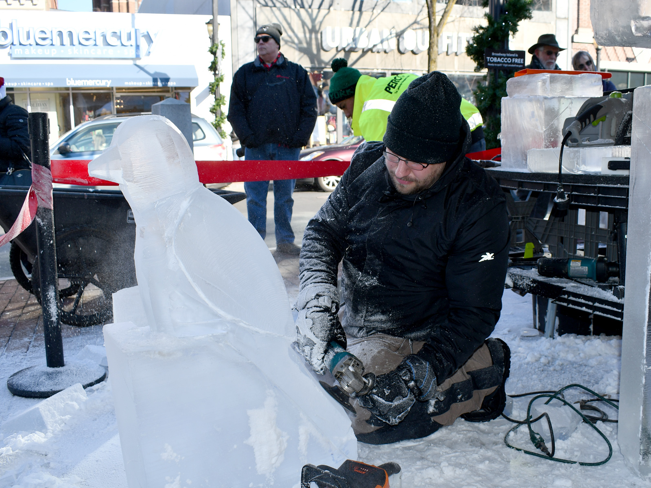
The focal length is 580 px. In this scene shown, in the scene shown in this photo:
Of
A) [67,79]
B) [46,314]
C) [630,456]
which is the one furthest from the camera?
[67,79]

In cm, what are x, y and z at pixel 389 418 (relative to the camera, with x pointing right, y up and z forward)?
(22, -59, 194)

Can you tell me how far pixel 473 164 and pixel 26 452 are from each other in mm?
1897

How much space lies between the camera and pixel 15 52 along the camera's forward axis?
14.6 m

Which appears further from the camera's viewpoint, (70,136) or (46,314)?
(70,136)

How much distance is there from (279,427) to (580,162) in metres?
2.15

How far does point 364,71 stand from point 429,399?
1536 centimetres

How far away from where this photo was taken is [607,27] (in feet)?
5.84

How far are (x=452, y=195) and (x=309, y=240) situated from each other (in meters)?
0.60

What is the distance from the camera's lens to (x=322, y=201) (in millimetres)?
9149

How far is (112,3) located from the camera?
21.9 metres

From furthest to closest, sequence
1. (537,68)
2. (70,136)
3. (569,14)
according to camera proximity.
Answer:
(569,14) > (70,136) > (537,68)

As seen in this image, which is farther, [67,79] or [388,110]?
[67,79]

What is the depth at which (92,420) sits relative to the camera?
7.35 ft

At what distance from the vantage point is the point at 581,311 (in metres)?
2.99

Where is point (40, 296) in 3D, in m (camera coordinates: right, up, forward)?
(-1.61, -0.29, 3.26)

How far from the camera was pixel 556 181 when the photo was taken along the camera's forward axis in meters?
2.78

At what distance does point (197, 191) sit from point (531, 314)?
2.59 meters

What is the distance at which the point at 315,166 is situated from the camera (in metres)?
4.27

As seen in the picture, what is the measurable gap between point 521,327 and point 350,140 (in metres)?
8.23

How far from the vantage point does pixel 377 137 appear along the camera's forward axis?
3.60 metres

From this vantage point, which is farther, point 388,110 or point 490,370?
point 388,110

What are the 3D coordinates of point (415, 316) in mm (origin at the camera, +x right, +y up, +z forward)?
(342, -277, 2190)
